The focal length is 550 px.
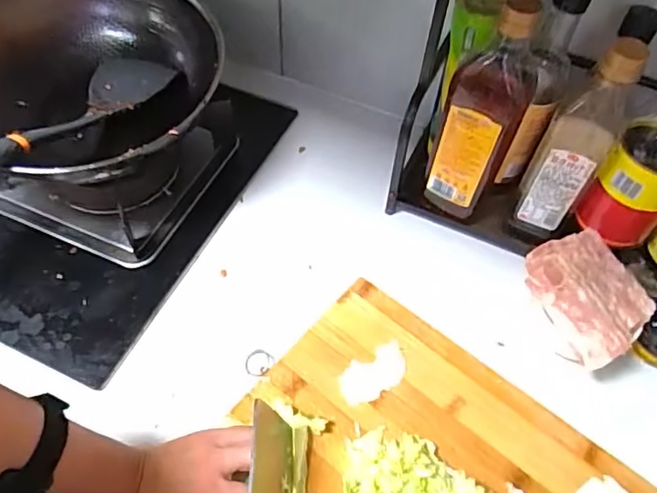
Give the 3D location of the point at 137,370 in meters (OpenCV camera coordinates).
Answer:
(-0.193, 0.125, 0.551)

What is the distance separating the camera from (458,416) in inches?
20.46

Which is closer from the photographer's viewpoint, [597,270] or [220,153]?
[597,270]

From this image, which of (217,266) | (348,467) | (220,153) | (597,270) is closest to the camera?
(348,467)

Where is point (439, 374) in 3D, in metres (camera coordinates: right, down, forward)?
(0.109, 0.125, 0.539)

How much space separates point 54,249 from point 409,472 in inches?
17.65

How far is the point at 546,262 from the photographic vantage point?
532 millimetres

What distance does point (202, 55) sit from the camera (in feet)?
2.139

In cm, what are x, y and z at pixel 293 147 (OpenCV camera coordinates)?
(-4.6, -13.1, 73.5)

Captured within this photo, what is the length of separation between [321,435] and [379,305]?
150 millimetres

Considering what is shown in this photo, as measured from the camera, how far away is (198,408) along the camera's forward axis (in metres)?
0.530

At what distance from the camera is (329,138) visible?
0.750 m

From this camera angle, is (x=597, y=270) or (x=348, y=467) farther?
(x=597, y=270)

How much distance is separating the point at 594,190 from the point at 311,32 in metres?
0.422

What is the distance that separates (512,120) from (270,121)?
0.337 metres

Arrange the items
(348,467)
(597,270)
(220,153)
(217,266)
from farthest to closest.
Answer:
(220,153) > (217,266) > (597,270) > (348,467)

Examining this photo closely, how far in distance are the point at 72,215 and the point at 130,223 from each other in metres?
0.070

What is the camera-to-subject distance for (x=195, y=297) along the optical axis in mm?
599

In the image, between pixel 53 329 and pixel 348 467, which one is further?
pixel 53 329

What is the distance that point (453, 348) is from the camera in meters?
0.557

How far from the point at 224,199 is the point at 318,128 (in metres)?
0.176

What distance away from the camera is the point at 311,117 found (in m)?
0.765

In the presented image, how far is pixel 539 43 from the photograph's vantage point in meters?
0.543
